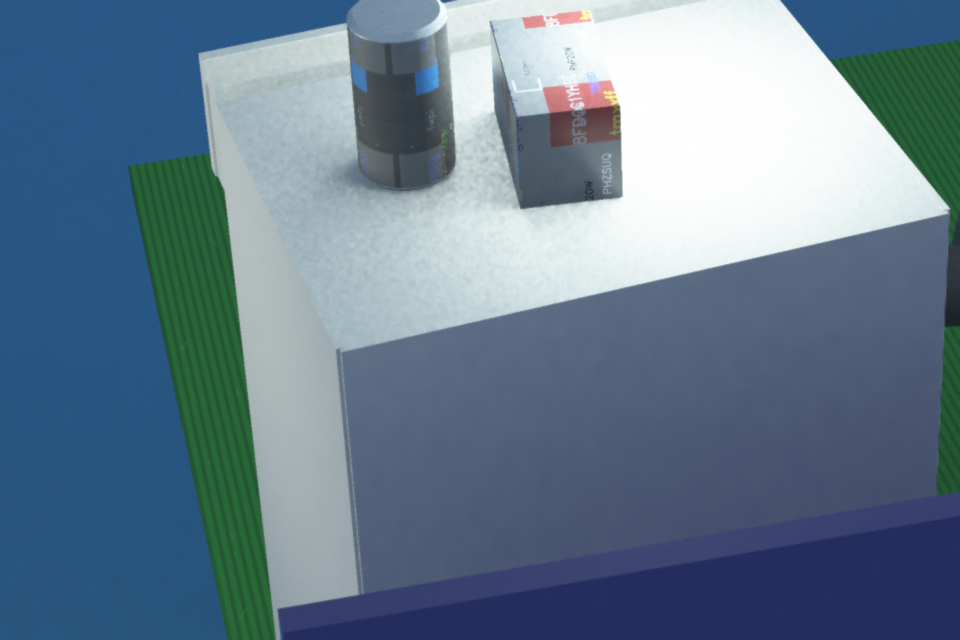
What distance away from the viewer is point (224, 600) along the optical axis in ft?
8.579

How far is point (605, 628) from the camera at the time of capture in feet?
5.644

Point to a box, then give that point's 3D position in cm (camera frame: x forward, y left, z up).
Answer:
(556,109), at (204.2, -5.0, 13.7)

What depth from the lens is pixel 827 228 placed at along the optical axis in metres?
2.044

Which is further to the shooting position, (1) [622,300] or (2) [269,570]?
(2) [269,570]

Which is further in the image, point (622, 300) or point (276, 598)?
point (276, 598)

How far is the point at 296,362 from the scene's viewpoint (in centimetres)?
211.5

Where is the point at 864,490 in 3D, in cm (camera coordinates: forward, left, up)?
(216.7, -26.5, -11.7)

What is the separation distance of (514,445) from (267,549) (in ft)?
1.457

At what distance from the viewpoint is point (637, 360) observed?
203.9 cm

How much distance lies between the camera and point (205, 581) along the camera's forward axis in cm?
364.6

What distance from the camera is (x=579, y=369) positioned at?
202.8cm

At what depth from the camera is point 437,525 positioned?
206.4 centimetres

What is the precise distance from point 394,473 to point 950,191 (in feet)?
3.834

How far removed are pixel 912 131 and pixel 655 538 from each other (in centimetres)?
111.3

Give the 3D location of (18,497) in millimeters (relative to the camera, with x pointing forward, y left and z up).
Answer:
(3789, 556, -214)

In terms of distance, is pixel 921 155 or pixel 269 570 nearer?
pixel 269 570

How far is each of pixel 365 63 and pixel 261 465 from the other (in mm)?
433
